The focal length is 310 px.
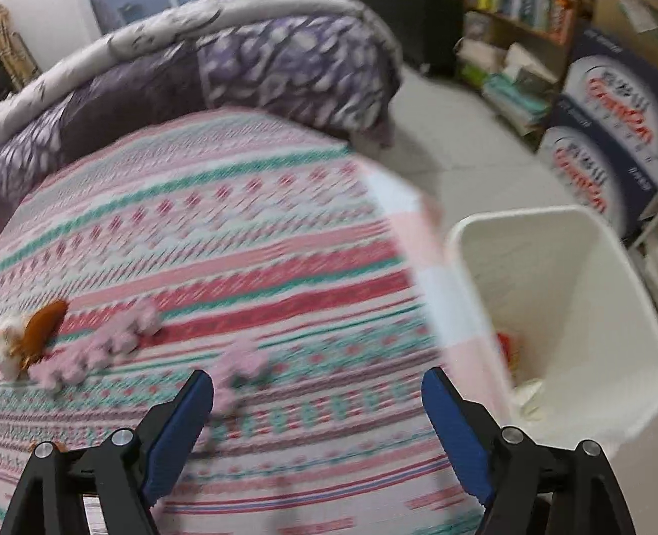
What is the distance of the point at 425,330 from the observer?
7.11 inches

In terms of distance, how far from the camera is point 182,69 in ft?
1.139

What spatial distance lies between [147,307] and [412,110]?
0.930 meters

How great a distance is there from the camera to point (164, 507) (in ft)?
0.399

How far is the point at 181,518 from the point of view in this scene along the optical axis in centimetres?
11.9

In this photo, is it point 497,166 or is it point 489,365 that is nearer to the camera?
point 489,365

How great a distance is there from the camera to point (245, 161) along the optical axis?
283mm

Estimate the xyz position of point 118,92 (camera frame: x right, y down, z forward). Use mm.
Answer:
(-314, -277, 330)

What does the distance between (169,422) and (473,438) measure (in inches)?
3.44

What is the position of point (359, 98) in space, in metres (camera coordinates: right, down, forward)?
(0.045, -0.243, 0.394)

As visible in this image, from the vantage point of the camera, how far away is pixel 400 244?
0.718ft

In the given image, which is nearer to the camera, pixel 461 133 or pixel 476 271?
pixel 476 271

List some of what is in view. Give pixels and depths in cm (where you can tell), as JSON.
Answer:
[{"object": "pink toothed strip", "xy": [237, 367], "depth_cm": 16.8}, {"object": "striped cloth", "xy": [234, 242], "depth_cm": 22.8}, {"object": "white bin", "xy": [568, 311], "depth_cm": 30.2}, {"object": "brown-and-white scrap", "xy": [26, 337]}]

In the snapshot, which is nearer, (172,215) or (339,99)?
(172,215)

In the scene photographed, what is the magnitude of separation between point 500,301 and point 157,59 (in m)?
0.606

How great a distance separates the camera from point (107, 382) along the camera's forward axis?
16.6cm

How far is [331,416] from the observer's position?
15.6 cm

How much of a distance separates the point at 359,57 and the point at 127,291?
0.431m
